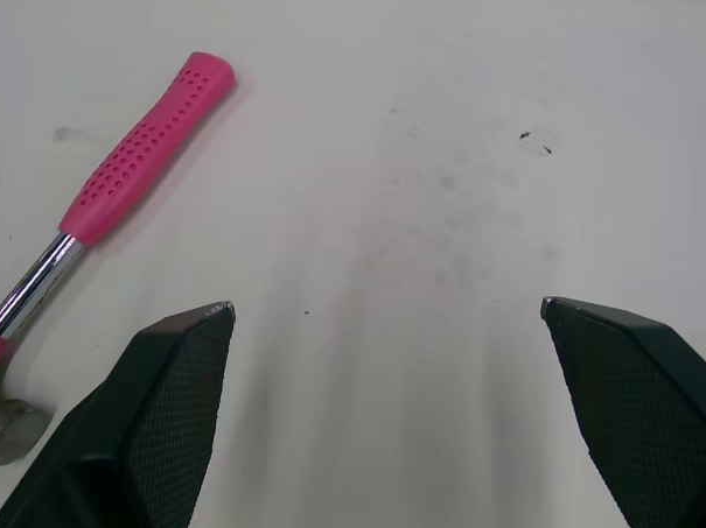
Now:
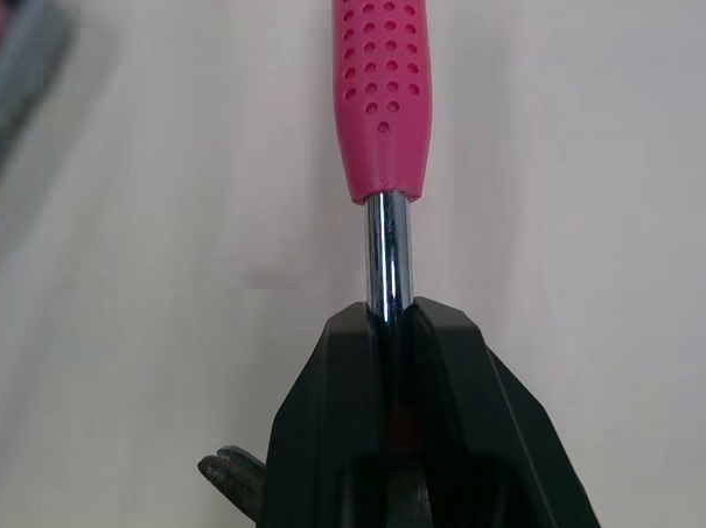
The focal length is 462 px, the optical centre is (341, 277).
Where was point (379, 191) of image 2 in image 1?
moved
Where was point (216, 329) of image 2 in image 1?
out of view
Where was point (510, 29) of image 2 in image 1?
[203, 34]
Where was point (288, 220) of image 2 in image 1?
[1, 170]
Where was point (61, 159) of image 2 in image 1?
out of view
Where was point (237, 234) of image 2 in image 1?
out of view
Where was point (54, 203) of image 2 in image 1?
out of view
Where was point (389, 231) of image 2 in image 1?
moved
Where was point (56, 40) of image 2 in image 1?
out of view
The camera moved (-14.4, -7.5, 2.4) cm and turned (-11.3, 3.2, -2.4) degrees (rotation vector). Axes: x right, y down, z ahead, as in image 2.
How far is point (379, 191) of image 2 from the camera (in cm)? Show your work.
Same point in image 1: it moved, so can't triangulate
Estimated depth ≈ 9.5 cm
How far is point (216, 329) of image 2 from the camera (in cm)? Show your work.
Same point in image 1: out of view, so can't triangulate
Estimated depth ≈ 15.1 cm
